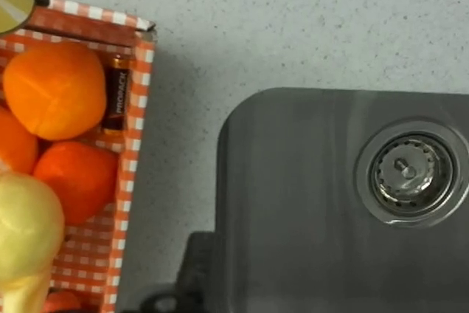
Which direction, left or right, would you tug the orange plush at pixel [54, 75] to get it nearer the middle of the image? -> right
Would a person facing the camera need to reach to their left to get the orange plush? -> no
